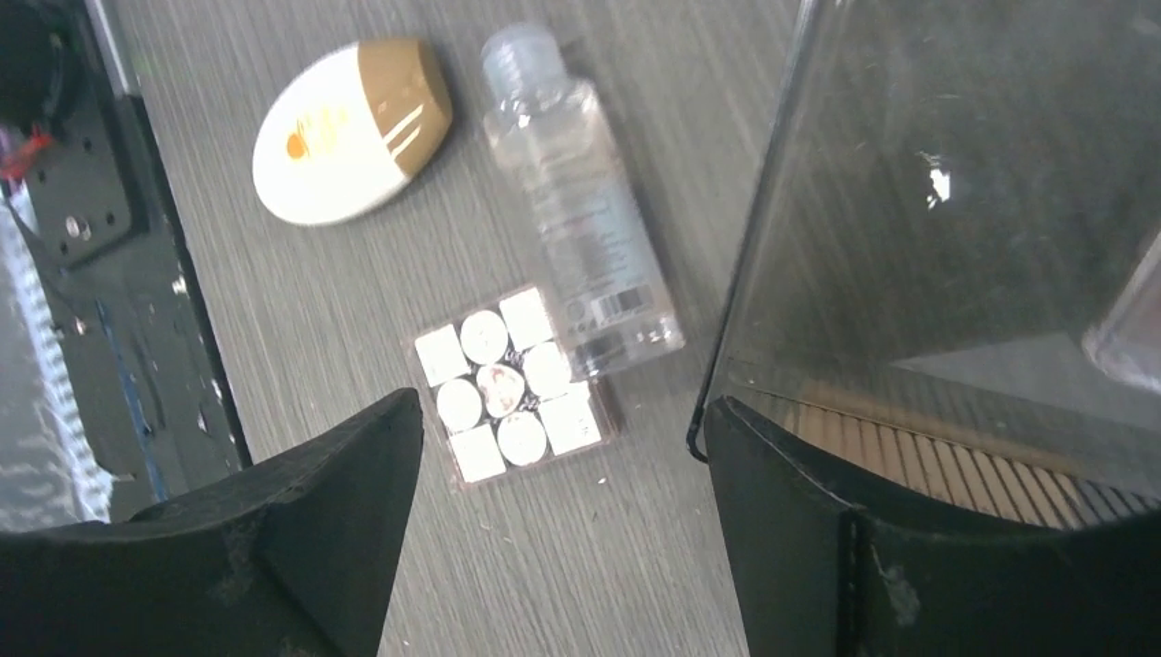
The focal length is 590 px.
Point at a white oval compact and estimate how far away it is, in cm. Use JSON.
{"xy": [352, 130], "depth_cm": 22.1}
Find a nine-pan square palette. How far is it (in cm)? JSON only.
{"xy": [522, 416], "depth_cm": 23.2}
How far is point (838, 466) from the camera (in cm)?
9.6
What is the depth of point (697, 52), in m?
0.200
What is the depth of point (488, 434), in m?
0.237
